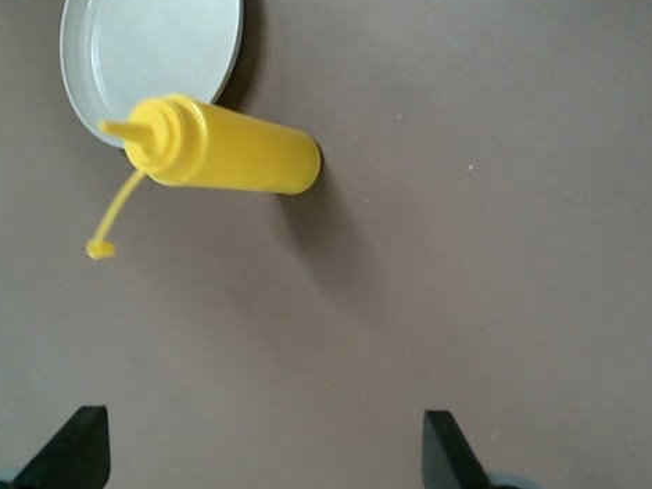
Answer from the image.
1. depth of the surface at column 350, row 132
The depth is 37.2cm.
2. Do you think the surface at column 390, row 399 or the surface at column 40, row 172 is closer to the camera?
That would be the surface at column 390, row 399.
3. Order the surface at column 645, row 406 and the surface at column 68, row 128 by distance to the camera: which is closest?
The surface at column 645, row 406, by the look of it.
